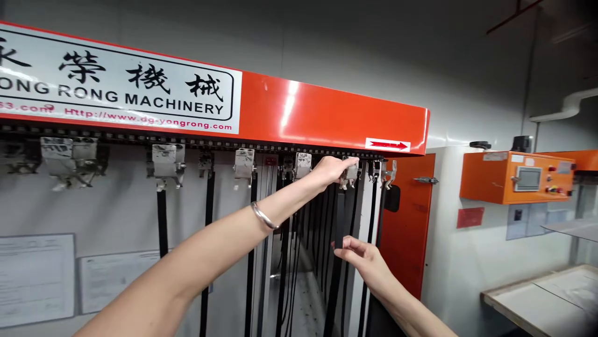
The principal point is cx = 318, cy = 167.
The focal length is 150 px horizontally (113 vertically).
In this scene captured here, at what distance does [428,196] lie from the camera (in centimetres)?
93.5

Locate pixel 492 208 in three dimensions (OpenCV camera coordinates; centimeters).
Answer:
(103.3, 32.1, 89.0)

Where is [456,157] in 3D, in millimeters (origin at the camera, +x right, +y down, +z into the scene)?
(772, -80, 838)

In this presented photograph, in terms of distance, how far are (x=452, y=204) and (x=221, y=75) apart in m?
1.182

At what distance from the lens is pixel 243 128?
0.837 feet

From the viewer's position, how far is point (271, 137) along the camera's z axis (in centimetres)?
26.9

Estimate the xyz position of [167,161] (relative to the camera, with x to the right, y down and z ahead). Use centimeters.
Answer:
(-21.9, -1.2, 21.8)

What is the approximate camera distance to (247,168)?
0.248 meters

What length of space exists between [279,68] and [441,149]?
166.8 cm

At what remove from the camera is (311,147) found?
1.029ft

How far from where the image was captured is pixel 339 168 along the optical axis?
255 mm

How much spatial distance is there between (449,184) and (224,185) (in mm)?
1104

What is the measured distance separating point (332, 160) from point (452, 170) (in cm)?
91.9

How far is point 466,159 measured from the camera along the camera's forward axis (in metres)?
0.807

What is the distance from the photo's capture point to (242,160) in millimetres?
243

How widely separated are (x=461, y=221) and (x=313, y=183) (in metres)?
1.085

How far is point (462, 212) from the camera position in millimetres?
836
